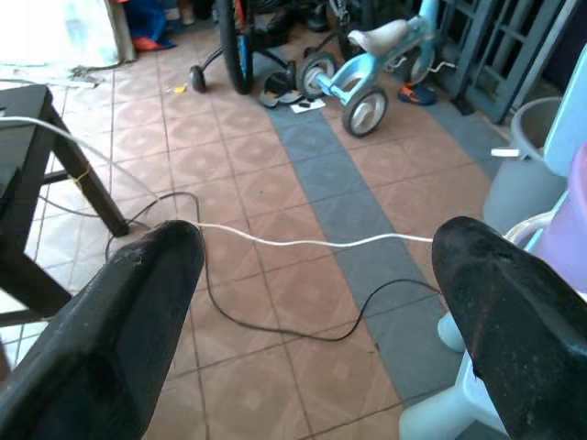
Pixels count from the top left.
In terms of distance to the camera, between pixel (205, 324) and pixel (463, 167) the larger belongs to pixel (463, 167).
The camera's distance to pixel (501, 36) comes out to 1229 mm.
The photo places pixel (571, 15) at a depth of 1100 mm.
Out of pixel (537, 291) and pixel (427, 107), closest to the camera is pixel (537, 291).
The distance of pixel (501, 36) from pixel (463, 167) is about 468 mm.
